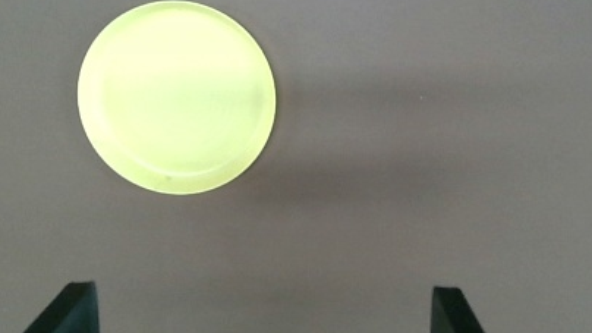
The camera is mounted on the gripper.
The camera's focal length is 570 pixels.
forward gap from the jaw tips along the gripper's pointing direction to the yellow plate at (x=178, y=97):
39.0 centimetres
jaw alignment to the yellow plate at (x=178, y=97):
11.0 centimetres left and 0.9 centimetres up
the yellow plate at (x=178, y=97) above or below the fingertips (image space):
above
